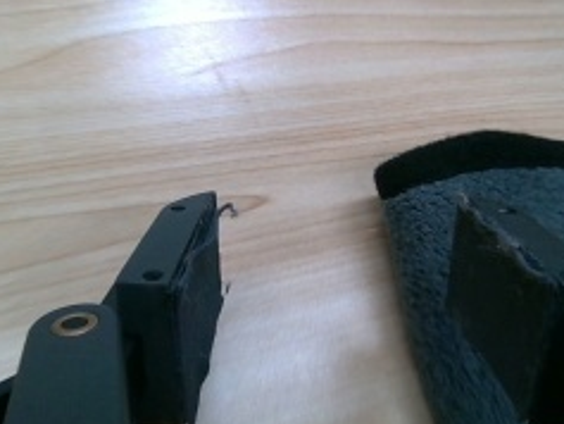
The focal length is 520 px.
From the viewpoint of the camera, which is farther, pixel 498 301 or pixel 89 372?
pixel 498 301

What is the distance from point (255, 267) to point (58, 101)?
7.3cm

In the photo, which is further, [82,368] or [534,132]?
[534,132]

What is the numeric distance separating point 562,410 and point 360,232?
0.07 m

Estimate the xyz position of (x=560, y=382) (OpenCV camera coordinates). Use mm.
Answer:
(40, 24, 72)

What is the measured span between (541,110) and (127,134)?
0.469 feet

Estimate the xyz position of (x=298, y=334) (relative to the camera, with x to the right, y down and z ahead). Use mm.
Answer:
(4, 29, 123)

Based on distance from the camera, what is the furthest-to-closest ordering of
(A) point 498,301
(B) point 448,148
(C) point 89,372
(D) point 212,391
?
1. (B) point 448,148
2. (D) point 212,391
3. (A) point 498,301
4. (C) point 89,372

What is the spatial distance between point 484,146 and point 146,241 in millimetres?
118

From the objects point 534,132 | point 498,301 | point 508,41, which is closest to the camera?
point 498,301

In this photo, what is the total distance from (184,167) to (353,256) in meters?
0.05

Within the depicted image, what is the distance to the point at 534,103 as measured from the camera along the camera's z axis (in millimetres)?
187

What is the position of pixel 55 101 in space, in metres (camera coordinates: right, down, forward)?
(-0.063, -0.031, 0.145)

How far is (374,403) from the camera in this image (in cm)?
11.8

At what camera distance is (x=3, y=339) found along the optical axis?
4.31 inches

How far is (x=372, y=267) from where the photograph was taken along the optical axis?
0.448 feet

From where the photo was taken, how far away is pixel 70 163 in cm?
13.6

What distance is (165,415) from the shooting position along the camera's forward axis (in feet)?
0.25

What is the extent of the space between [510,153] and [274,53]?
83 mm

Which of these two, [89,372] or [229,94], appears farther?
[229,94]

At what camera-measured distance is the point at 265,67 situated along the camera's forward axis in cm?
16.9

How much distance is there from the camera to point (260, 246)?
5.26 inches

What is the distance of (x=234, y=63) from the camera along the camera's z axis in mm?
167
